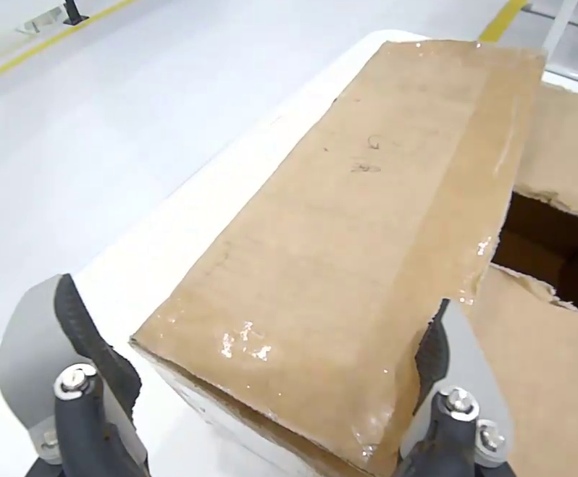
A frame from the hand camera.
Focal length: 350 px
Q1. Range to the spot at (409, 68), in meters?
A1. 0.271

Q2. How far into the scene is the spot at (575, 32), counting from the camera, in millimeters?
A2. 2164

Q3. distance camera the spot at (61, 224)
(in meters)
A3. 1.294

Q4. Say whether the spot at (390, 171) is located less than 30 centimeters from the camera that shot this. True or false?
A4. True.

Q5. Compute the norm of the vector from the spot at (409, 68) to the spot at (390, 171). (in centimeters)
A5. 11.7

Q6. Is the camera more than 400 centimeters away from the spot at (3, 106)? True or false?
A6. False.

